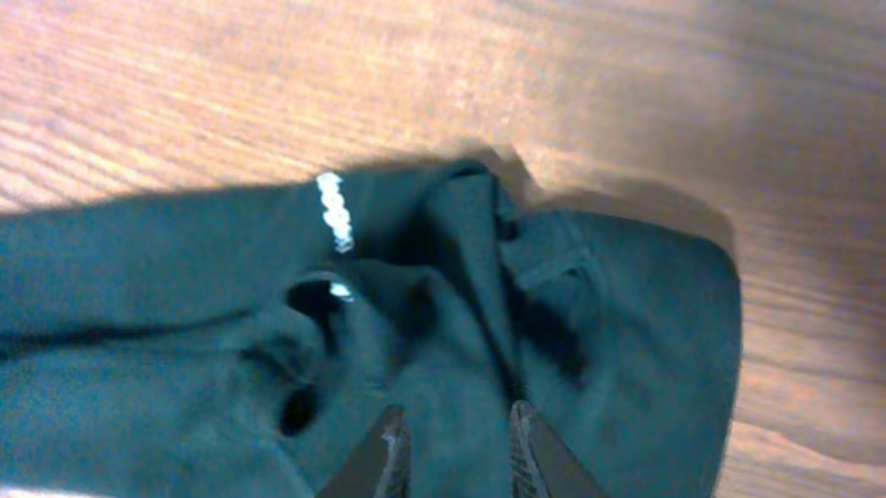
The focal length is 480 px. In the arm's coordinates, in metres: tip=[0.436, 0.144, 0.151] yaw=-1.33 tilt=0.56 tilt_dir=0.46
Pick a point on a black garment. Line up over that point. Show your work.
Black garment: at (195, 379)
Going straight down, the gripper lands at: (495, 369)
Error right in the picture ~ -0.166 m
Error up in the picture ~ -0.011 m
Picture right, in the arm's axes = (cos(yaw), sin(yaw)) = (cos(-1.33), sin(-1.33)) = (0.238, -0.971)
Picture up, in the arm's axes = (-sin(yaw), cos(yaw)) = (0.971, 0.238)
Move = error right * picture right + error up * picture up = -0.166 * (0.238, -0.971) + (-0.011) * (0.971, 0.238) = (-0.050, 0.159) m
New position = tip + move = (0.436, 0.144) + (-0.050, 0.159) = (0.386, 0.303) m
Length of the move = sqrt((-0.050)**2 + 0.159**2) = 0.167 m
Lined up before moving (within 0.02 m)? 0.167 >= 0.02, so no
